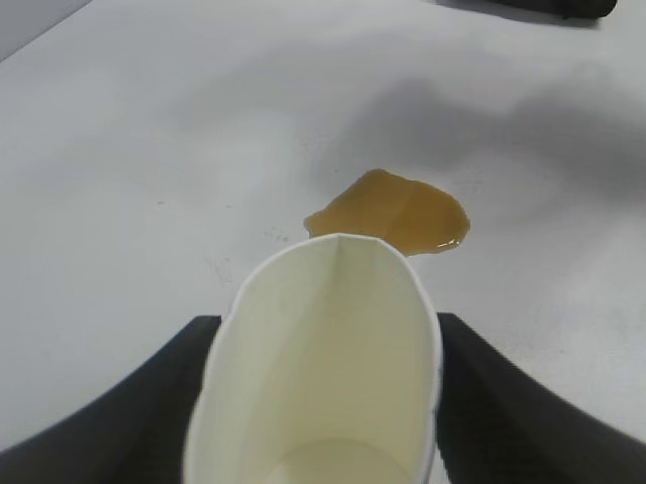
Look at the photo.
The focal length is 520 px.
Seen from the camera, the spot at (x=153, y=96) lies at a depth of 34 cm.
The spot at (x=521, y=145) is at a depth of 31 cm.
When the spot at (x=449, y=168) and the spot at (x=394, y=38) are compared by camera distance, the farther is the spot at (x=394, y=38).
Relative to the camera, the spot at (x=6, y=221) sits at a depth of 28 cm.
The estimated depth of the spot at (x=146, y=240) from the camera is 27 cm.
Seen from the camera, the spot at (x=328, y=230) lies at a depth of 27 cm.
